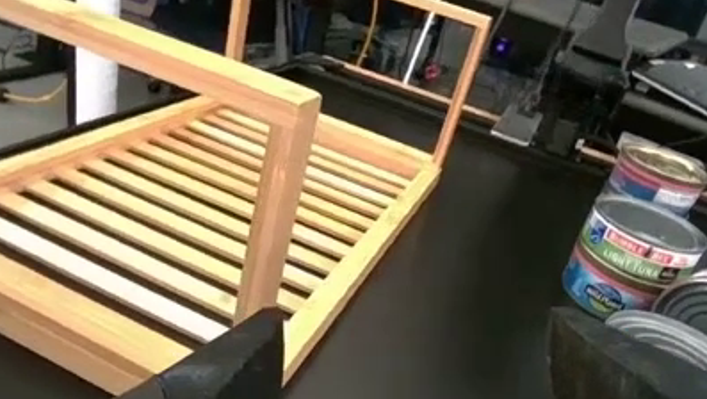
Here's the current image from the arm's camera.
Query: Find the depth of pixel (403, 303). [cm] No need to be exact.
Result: 39 centimeters.
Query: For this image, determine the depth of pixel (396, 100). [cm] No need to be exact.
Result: 81 centimeters.
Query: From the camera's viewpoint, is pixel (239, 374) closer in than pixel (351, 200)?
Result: Yes.
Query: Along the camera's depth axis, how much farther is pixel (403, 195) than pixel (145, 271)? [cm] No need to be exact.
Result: 16 centimeters.
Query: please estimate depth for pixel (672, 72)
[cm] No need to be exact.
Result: 99 centimeters.
